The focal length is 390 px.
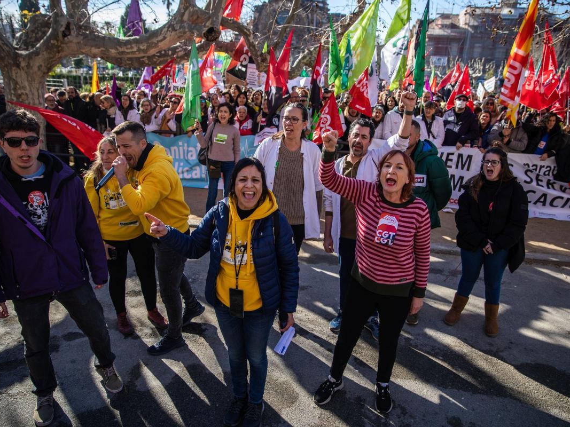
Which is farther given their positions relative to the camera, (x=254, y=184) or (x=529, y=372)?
(x=529, y=372)

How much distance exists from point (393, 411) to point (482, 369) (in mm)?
1049

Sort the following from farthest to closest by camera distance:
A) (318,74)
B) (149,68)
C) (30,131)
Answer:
1. (149,68)
2. (318,74)
3. (30,131)

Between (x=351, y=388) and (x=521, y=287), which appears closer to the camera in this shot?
(x=351, y=388)

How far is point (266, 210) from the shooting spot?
2405 millimetres

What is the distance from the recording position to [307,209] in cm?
377

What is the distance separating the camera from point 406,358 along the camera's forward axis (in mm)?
3474

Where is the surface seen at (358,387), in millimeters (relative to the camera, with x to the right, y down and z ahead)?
(584, 1392, 3078)

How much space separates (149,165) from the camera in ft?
9.66

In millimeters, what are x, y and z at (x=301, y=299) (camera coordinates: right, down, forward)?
(190, 988, 4421)

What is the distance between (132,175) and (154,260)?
0.90m

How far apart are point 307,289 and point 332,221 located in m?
1.19

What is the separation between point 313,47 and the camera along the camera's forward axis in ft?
37.6

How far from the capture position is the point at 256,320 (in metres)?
2.50

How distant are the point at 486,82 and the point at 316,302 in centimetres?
1523

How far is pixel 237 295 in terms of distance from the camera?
2.42 meters

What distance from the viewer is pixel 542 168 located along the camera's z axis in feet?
25.7

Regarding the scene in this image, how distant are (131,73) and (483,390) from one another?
2794 centimetres

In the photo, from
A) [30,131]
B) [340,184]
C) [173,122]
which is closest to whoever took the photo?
[30,131]

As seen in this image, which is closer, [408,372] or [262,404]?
[262,404]

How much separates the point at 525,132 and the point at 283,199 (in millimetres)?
6685

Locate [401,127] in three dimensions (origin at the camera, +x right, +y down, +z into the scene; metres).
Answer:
(0.96, -0.71, 3.17)

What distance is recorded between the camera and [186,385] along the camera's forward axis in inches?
119
